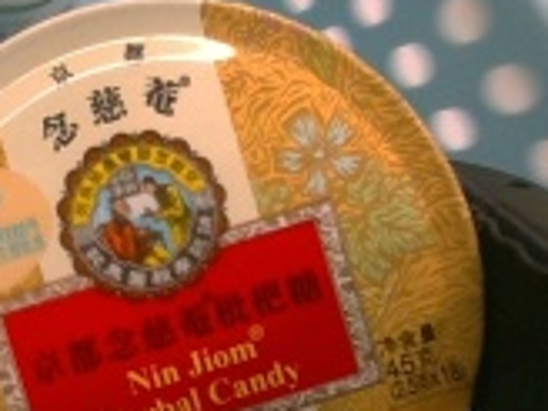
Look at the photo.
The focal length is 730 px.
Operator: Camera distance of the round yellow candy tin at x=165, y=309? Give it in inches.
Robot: 2.8
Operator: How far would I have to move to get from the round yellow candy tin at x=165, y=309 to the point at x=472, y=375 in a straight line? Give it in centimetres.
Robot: 3.2
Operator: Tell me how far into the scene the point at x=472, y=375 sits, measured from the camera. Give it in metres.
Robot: 0.079
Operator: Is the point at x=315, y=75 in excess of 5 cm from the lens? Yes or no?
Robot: yes
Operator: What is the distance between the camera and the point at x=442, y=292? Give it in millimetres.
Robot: 78
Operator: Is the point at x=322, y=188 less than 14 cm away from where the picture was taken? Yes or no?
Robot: yes
